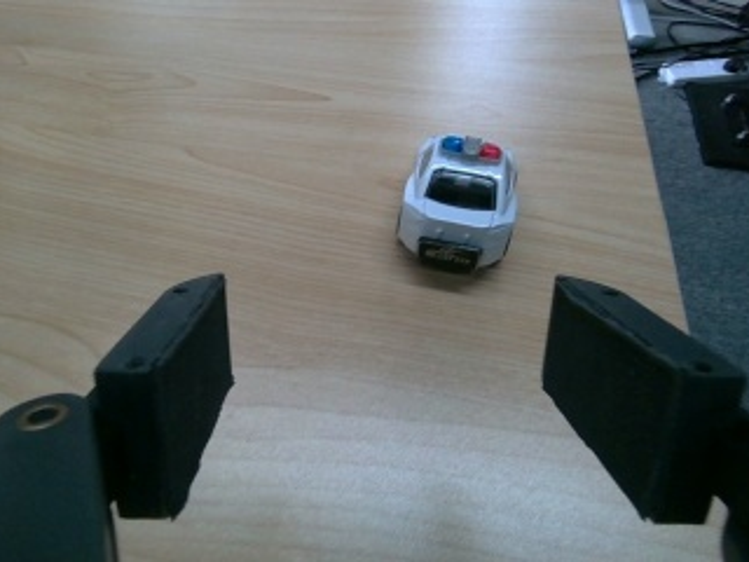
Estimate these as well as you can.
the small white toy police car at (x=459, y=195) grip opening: 1.5 in.
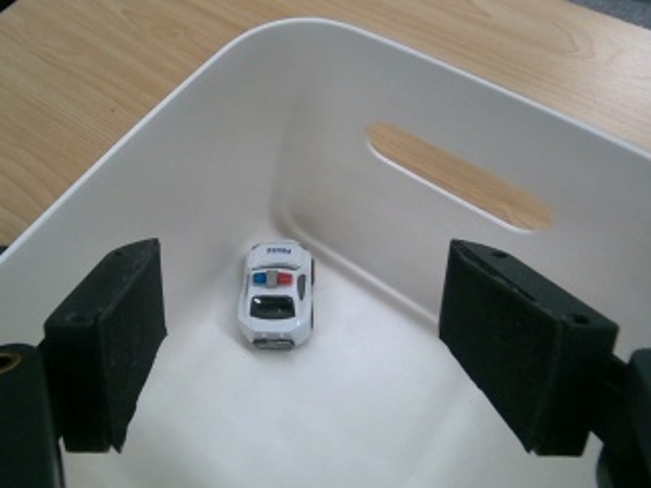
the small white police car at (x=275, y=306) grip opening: 1.5 in.
